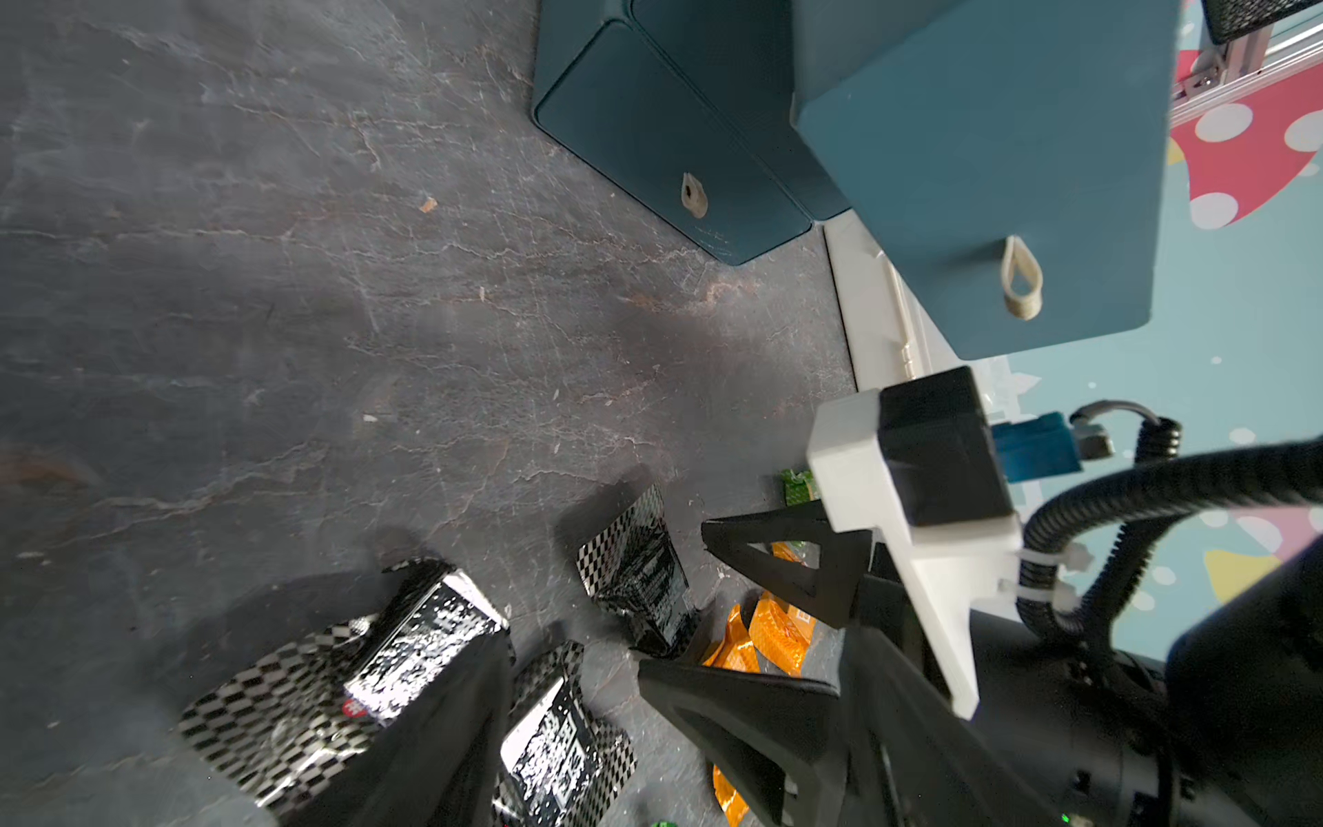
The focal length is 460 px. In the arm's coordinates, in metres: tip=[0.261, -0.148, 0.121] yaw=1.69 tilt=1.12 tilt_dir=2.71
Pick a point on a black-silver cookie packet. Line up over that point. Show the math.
Black-silver cookie packet: pixel (631, 573)
Spot straight below the gripper: (439, 642)
Error right in the image ~ 0.076 m
Error up in the image ~ 0.025 m
Image right, in the arm's axes = (cos(yaw), sin(yaw)) = (cos(1.69), sin(1.69)) = (-0.119, 0.993)
Image up, in the arm's axes = (-sin(yaw), cos(yaw)) = (-0.993, -0.119)
Move = error right * image right + error up * image up = 0.076 * (-0.119, 0.993) + 0.025 * (-0.993, -0.119) = (-0.034, 0.072) m
New position = tip + move = (0.261, -0.148) + (-0.034, 0.072) = (0.227, -0.076) m
Length of the move = sqrt((-0.034)**2 + 0.072**2) = 0.080 m
Lined up before the move (within 0.02 m)? 0.080 >= 0.02, so no
